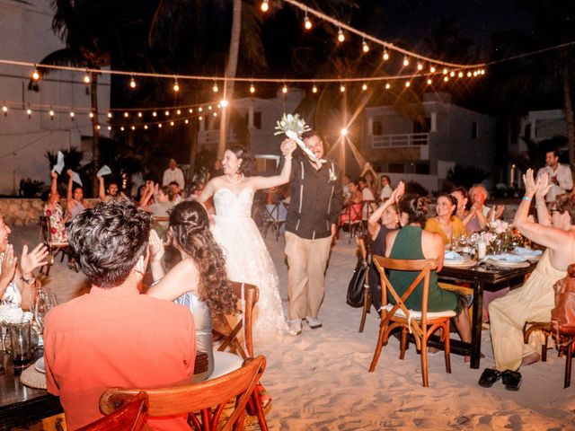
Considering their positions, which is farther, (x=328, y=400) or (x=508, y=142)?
(x=508, y=142)

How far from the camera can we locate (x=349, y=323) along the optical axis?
18.9ft

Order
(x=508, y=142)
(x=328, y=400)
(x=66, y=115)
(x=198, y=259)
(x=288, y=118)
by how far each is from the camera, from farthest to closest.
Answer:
(x=508, y=142) → (x=66, y=115) → (x=288, y=118) → (x=328, y=400) → (x=198, y=259)

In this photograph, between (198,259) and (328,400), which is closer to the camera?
(198,259)

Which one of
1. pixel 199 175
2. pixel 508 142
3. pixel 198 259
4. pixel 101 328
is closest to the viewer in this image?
pixel 101 328

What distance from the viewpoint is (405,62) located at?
980cm

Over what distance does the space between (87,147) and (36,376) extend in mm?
23965

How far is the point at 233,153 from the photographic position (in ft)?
16.4

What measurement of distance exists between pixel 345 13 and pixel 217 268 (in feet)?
60.0

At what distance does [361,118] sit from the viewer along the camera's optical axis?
93.6ft

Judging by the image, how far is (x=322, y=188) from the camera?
215 inches

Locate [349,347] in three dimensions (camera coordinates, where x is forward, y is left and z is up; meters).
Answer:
(4.96, -0.59, -1.27)

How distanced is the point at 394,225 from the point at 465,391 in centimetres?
195

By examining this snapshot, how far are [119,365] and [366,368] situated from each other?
310 cm

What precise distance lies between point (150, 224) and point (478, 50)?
3579 cm

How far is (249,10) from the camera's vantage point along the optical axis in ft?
47.3

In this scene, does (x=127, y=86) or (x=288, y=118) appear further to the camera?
(x=127, y=86)

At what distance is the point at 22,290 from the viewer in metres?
3.20

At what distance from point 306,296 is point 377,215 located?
1197 mm

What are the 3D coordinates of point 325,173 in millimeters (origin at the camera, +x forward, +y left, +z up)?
(5469, -405, 443)

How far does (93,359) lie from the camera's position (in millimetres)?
1688

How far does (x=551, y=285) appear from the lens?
4.14m

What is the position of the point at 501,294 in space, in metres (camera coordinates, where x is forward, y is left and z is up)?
(5.66, -2.35, -0.86)
